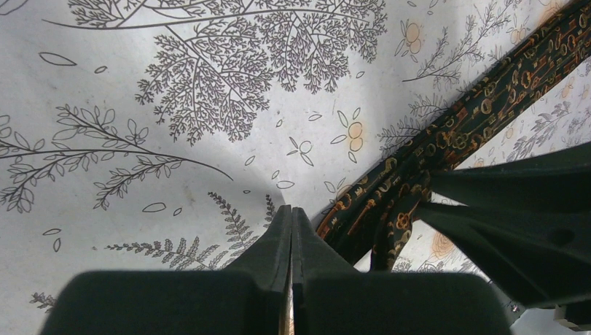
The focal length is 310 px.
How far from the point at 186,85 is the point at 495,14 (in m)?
0.201

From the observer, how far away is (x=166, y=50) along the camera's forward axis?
0.366ft

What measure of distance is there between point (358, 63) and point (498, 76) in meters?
0.117

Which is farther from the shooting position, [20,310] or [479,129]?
[479,129]

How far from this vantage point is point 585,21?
0.245 meters

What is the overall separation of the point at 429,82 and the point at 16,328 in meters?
0.224

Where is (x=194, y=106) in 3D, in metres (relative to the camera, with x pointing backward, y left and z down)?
(-0.122, 0.039, -0.024)

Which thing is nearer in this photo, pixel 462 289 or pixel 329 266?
pixel 462 289

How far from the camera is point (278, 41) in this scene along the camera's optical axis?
132 millimetres

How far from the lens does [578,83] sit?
29.5 centimetres

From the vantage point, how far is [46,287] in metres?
0.114

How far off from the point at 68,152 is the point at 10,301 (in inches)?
2.25

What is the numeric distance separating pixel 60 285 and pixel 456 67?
0.231 metres

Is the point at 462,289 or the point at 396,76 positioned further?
the point at 396,76

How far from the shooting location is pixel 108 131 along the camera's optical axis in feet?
0.359

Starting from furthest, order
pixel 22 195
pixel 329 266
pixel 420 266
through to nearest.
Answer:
pixel 420 266 → pixel 22 195 → pixel 329 266

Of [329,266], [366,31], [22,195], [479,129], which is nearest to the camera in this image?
[329,266]

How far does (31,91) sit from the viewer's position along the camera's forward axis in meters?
0.096

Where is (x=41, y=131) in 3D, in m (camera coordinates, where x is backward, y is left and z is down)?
(-0.100, 0.081, -0.012)

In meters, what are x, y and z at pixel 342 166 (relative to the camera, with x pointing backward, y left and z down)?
(-0.171, -0.026, -0.001)

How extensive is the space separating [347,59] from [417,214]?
0.103 meters

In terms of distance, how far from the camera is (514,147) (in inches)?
10.49

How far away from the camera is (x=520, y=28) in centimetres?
22.0
